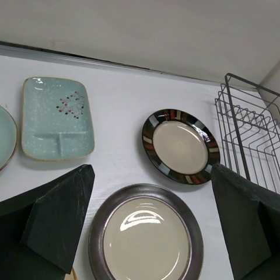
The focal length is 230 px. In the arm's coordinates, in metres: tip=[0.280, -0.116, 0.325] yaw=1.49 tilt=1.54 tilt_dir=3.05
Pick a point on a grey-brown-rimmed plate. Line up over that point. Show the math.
Grey-brown-rimmed plate: at (145, 237)
Spot straight below the gripper: (86, 255)
Offset right in the picture ~ 0.108 m
Offset up in the picture ~ 0.045 m
Picture right, in the arm's axes = (cos(yaw), sin(yaw)) = (cos(1.49), sin(1.49)) = (0.081, 0.997)
Picture up, in the arm's axes = (-sin(yaw), cos(yaw)) = (-0.997, 0.081)
Move = offset right * picture right + offset up * picture up = 0.108 * (0.081, 0.997) + 0.045 * (-0.997, 0.081) = (-0.036, 0.111) m
Target = tip + move = (0.280, -0.116) + (-0.036, 0.111) = (0.244, -0.005) m
Distance to move = sqrt((-0.036)**2 + 0.111**2) = 0.117 m
Lined up before moving (within 0.02 m)? 0.117 >= 0.02, so no
